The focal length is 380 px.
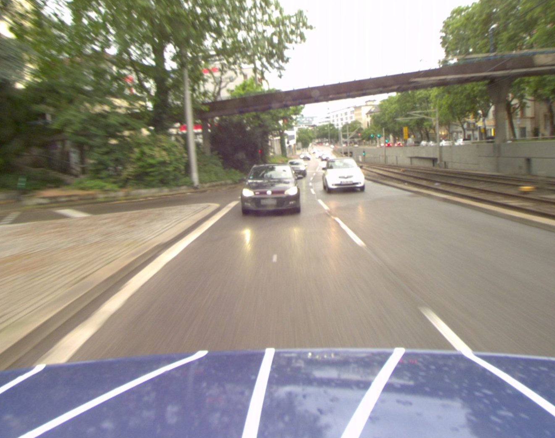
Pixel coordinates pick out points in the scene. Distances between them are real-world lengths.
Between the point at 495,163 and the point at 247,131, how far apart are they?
17313mm

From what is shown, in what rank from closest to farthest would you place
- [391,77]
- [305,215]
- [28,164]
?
[305,215], [391,77], [28,164]

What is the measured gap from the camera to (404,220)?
977 cm

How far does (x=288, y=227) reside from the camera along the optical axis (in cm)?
937

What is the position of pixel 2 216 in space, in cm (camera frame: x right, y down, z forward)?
(-947, -14, 1318)

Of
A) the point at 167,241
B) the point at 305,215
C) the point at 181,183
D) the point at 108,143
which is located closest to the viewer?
the point at 167,241

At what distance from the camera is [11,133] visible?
17349 mm

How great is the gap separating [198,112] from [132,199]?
9.98 metres

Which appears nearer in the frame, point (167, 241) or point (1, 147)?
point (167, 241)

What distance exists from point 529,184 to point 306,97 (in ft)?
42.2

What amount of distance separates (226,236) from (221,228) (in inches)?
43.1

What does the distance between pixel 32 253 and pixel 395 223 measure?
7.59m

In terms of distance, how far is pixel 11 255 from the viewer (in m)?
6.64

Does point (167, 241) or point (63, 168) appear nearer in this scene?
point (167, 241)

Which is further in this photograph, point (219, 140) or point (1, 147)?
point (219, 140)

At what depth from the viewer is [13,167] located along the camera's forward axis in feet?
73.4

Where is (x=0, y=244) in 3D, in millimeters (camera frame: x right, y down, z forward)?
(-5434, 472, 7585)

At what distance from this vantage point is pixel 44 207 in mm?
14654

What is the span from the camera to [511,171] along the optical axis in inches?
913

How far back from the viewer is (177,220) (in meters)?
9.89

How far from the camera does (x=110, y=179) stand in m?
17.4

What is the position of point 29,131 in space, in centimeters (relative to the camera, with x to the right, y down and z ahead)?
(-1275, -447, 1896)

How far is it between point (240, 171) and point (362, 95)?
944 centimetres
